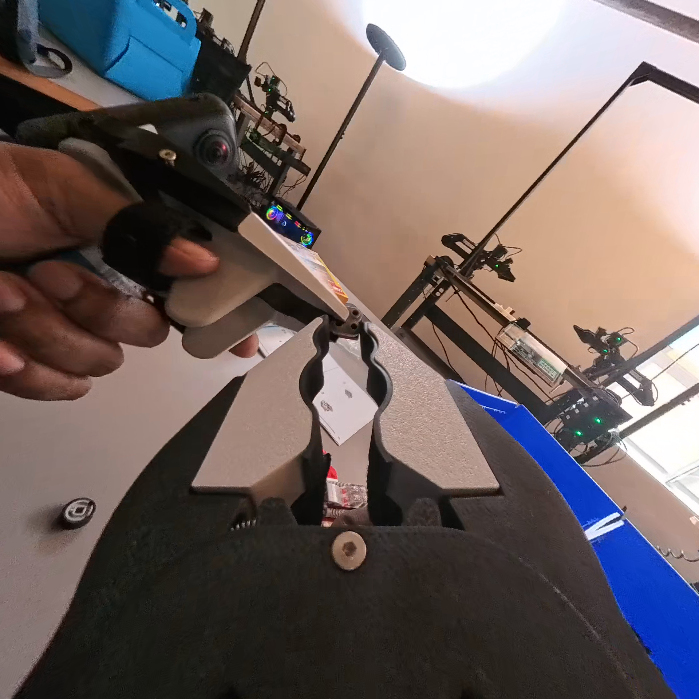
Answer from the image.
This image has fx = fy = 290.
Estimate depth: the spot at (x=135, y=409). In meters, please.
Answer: about 0.228 m
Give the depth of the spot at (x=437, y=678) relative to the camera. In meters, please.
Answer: about 0.038 m
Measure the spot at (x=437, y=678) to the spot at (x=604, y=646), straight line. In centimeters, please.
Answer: about 2.7 cm
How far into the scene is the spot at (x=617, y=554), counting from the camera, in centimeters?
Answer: about 41.7 cm
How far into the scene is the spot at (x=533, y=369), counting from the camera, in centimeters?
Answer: about 131.5 cm
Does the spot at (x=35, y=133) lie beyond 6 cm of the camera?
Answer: yes
